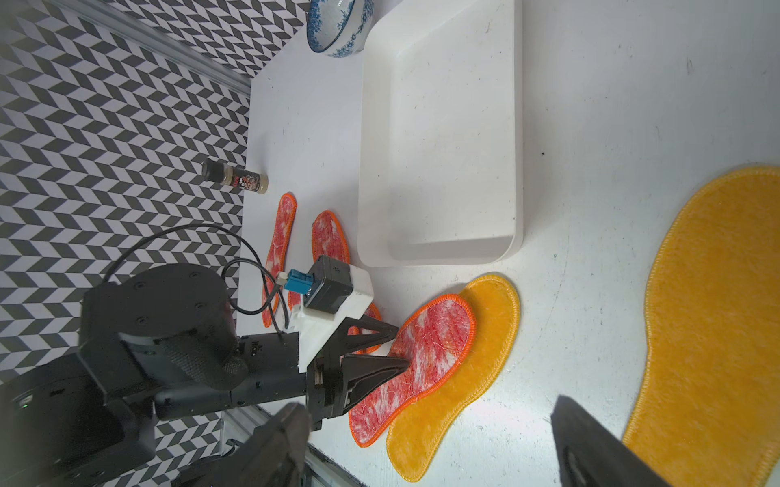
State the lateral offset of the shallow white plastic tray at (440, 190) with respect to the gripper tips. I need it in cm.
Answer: For the shallow white plastic tray at (440, 190): 3.1 cm right.
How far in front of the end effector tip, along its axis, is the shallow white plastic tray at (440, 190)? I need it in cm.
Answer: That'd be 22.2 cm.
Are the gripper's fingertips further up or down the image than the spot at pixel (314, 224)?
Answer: In the image, the gripper's fingertips appear further down.
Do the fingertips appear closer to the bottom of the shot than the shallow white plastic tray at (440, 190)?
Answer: Yes.
